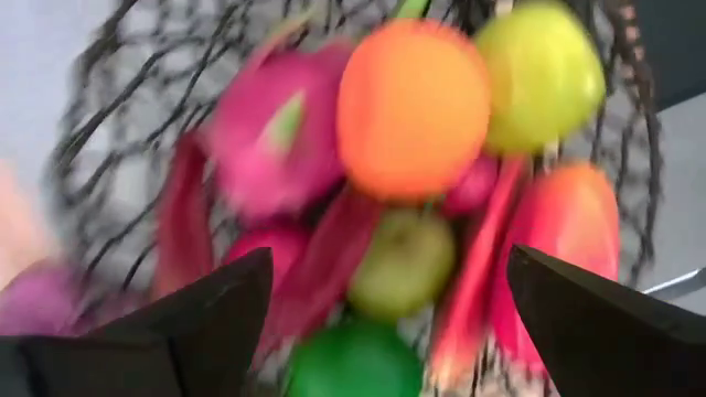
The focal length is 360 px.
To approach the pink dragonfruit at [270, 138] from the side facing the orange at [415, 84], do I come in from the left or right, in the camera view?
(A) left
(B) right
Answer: B
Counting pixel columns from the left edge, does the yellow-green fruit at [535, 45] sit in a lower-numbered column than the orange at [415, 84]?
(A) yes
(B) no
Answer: B
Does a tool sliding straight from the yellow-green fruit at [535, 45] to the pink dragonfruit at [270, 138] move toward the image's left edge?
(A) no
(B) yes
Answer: B
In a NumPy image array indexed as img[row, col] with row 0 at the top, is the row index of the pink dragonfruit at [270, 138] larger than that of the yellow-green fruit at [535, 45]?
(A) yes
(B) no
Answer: A
